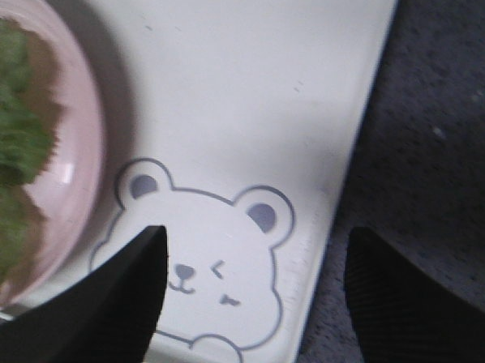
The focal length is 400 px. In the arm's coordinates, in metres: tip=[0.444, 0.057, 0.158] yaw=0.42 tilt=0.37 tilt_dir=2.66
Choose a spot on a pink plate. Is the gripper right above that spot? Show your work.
Pink plate: at (63, 192)
Spot straight below the gripper: (297, 200)
Gap right in the picture ≈ -0.137 m
Gap up in the picture ≈ -0.003 m
Picture right, in the arm's axes = (cos(yaw), sin(yaw)) = (cos(0.42), sin(0.42)) = (0.913, 0.408)
Picture up, in the arm's axes = (-sin(yaw), cos(yaw)) = (-0.408, 0.913)
Move = gap right × picture right + gap up × picture up = -0.137 × (0.913, 0.408) + (-0.003) × (-0.408, 0.913) = (-0.124, -0.059) m
New position = tip + move = (0.444, 0.057) + (-0.124, -0.059) = (0.320, -0.002) m
Distance to move = √((-0.124)² + (-0.059)²) = 0.137 m
Lined up (within 0.02 m)? 0.137 ≥ 0.02, so no
